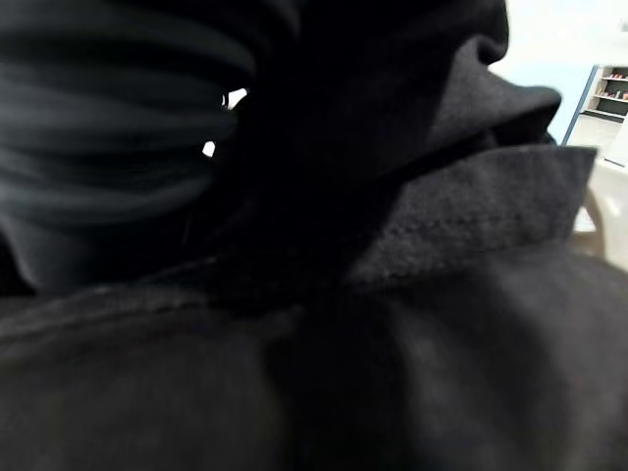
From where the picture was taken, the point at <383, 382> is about 4.6 centimetres away.
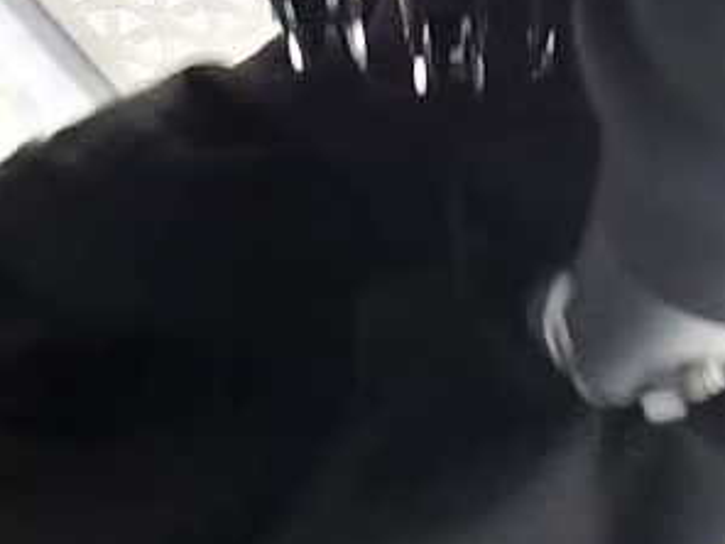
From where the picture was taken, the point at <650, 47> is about 6.6 centimetres away.
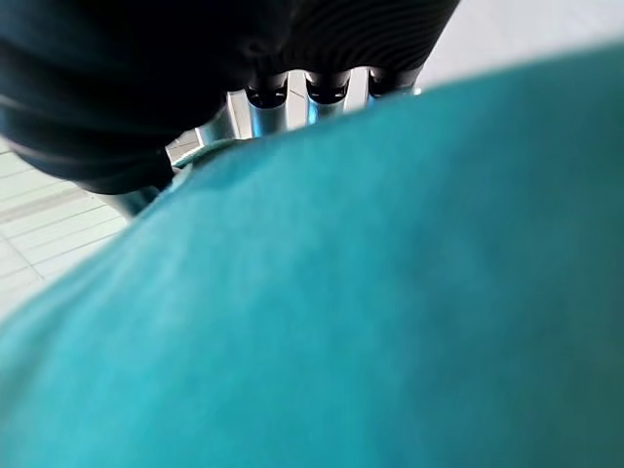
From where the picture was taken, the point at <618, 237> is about 4.7 centimetres away.
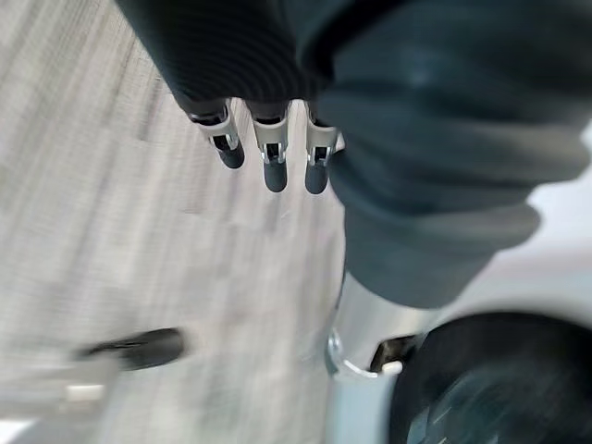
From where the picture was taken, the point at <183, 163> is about 59.7 centimetres away.
